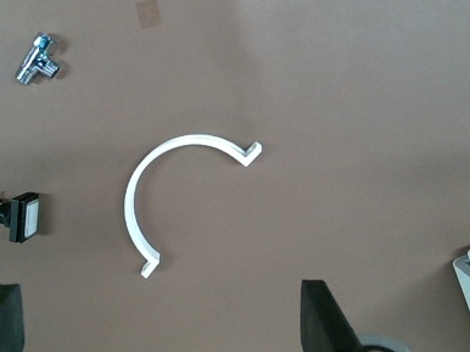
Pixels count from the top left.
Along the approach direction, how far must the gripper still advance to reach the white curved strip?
35.7 cm.
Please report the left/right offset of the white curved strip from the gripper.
6.7 cm right.
